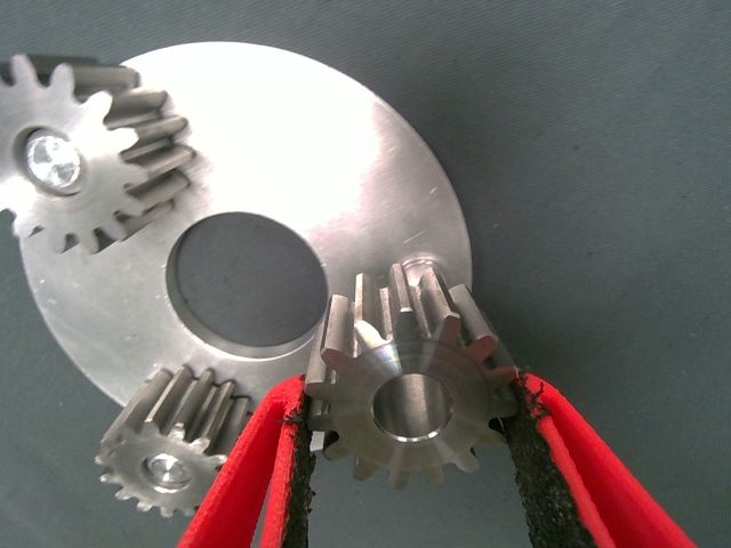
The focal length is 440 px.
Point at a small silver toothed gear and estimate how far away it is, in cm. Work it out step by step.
Position in the image: (166, 448)
Opposite edges: (136, 497), (210, 370)
Span in the image = sqrt((210 - 136)^2 + (497 - 370)^2) = 147 px
Physical span ≈ 4.4 cm
Depth = focal length * physical span / span in the image = 440 * 4.4 / 147 = 13.2 cm
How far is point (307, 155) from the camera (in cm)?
11.8
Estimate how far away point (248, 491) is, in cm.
7.2
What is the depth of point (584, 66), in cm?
11.4
